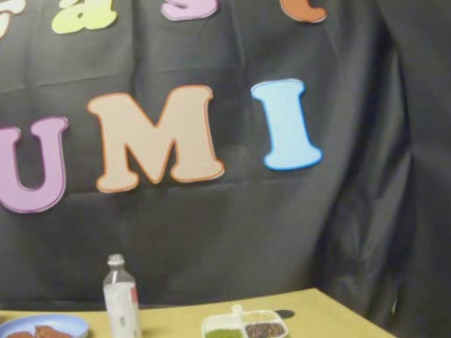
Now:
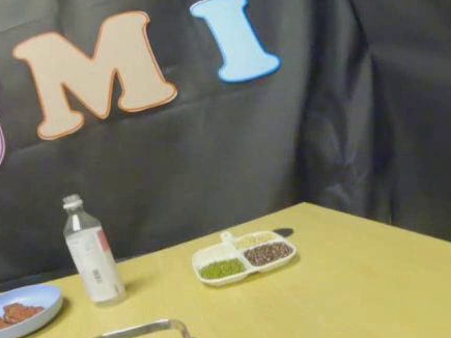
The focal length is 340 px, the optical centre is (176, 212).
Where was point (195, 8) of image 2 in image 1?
[256, 90]
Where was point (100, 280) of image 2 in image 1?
[124, 325]
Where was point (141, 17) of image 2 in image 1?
[206, 92]
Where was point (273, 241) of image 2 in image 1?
[272, 321]
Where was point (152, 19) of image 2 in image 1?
[215, 96]
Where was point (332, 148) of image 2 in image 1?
[352, 243]
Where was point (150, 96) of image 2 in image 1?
[200, 171]
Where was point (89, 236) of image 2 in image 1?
[123, 290]
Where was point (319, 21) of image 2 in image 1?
[368, 117]
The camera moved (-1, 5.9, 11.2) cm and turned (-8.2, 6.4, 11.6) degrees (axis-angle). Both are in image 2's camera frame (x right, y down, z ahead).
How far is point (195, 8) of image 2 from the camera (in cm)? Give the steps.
In image 1: (256, 90)
Lens distortion: too large to triangulate
Depth ≈ 72.3 cm
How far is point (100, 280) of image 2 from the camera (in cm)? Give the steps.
In image 1: (124, 325)
Lens distortion: too large to triangulate
Depth ≈ 47.9 cm
